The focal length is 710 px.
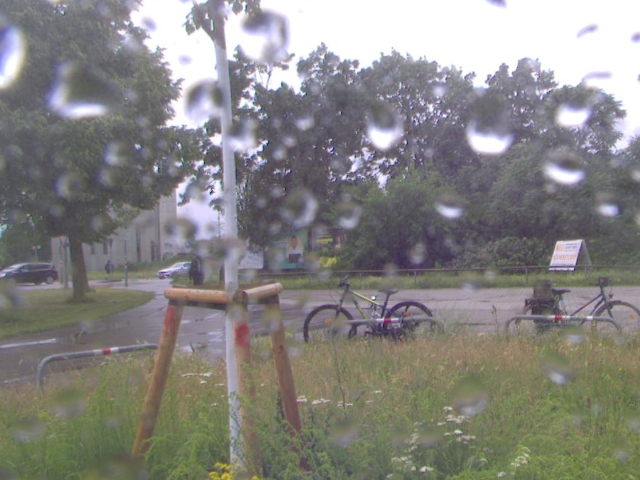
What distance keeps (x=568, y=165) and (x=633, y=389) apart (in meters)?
37.4

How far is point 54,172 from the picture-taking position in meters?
17.1

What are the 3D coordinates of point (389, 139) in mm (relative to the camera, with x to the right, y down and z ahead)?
(6636, -8890, 65581)

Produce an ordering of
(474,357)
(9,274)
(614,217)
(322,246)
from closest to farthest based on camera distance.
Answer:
(474,357) → (614,217) → (322,246) → (9,274)

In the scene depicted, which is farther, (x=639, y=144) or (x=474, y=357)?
(x=639, y=144)

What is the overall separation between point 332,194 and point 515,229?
13923 millimetres

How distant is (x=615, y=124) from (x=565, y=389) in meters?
44.1

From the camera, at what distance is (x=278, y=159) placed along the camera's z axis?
4904 cm

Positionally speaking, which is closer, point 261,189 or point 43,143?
point 43,143

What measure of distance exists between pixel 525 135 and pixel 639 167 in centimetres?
957

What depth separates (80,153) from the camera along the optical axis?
16825 millimetres

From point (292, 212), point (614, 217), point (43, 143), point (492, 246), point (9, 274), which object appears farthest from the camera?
point (9, 274)

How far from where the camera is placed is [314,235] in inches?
1932

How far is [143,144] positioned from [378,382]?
22.1 meters

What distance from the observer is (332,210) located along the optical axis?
4826cm

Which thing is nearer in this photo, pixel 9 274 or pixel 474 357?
pixel 474 357

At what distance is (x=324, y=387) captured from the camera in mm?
6300

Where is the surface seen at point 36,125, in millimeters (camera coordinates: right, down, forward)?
(-6028, -2365, 16467)

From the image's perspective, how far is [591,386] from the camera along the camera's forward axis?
17.7 feet

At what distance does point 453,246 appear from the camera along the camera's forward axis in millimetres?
40447

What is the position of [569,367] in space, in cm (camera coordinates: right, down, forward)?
(234, 114, 635)

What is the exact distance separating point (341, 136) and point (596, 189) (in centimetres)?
1830

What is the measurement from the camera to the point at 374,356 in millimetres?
7558
